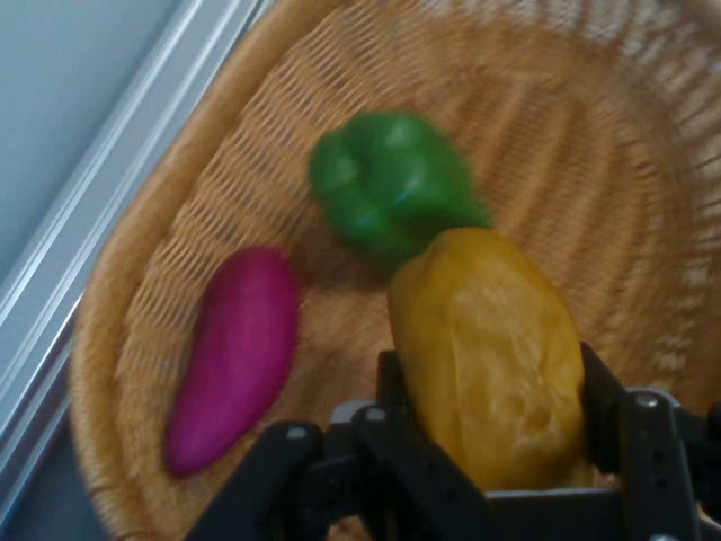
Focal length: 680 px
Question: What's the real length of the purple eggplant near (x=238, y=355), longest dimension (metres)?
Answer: I make the purple eggplant near (x=238, y=355) about 0.105 m.

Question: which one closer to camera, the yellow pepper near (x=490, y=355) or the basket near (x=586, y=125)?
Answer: The yellow pepper, it seems.

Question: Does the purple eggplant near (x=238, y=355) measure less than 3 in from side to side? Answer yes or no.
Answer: yes

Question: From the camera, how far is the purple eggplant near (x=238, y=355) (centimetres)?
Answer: 29.9 cm or so.

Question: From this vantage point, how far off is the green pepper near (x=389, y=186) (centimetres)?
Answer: Roughly 29.2 cm from the viewpoint.

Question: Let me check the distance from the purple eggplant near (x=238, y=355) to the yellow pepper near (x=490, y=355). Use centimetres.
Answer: They're about 16.6 cm apart.

